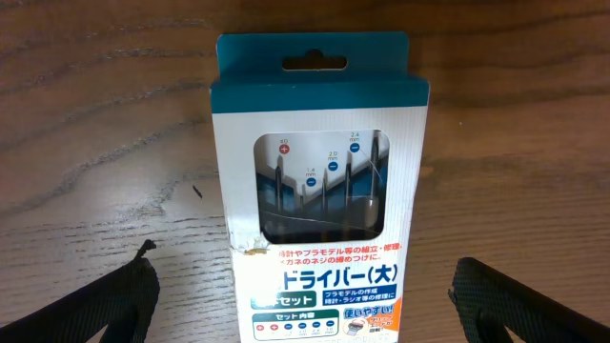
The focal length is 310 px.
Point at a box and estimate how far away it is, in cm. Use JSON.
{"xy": [320, 103], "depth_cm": 10.8}
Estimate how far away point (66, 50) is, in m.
0.112
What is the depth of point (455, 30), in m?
0.123
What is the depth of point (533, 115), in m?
0.139
